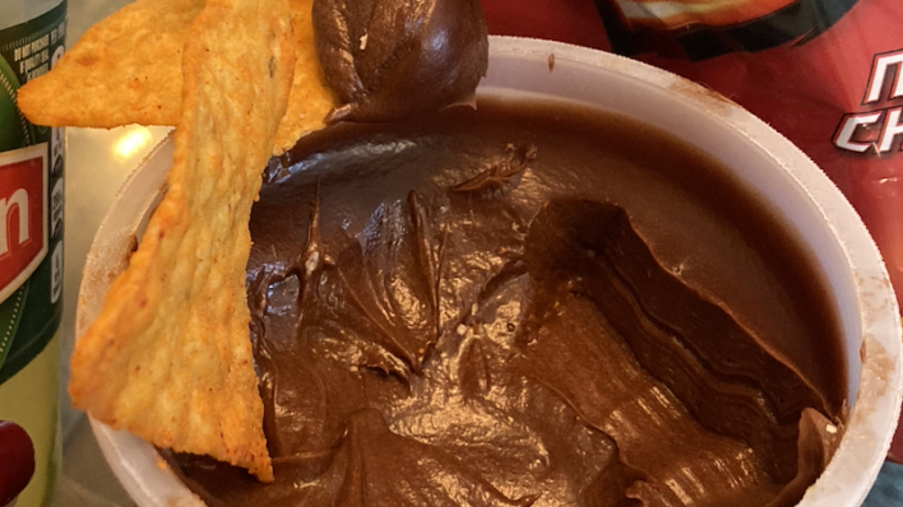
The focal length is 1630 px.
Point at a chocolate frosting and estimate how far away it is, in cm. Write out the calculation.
Location: (523, 361)
Endpoints: (255, 356), (837, 364)
Apparent size = √((837 - 255)² + (364 - 356)²) = 582 px
True size ≈ 6.5 cm
Depth = focal length · true size / apparent size = 1630 · 6.5 / 582 = 18.2 cm
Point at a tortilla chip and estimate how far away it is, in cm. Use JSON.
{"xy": [199, 241], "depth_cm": 15.9}
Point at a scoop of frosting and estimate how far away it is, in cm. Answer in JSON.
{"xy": [397, 28], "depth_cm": 17.9}
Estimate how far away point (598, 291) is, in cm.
19.2
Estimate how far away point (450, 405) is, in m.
0.178
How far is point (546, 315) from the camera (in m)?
0.190
